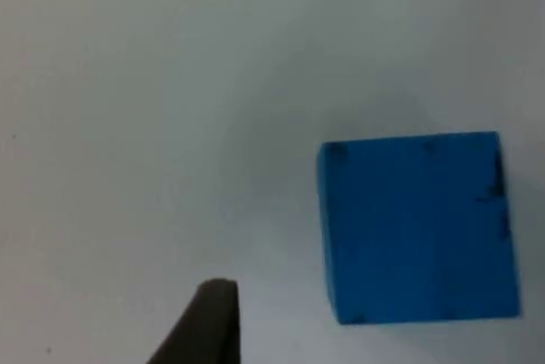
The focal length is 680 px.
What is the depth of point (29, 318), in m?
0.232
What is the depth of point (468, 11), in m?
0.243
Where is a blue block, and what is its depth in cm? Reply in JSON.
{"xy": [419, 250], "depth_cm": 18.1}
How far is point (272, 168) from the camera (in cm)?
23.7
